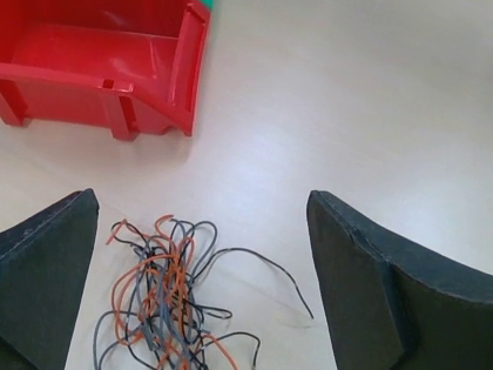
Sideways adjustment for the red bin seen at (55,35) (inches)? 5.6 inches to the left
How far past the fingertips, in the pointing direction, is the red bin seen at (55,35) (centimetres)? about 26.2 centimetres
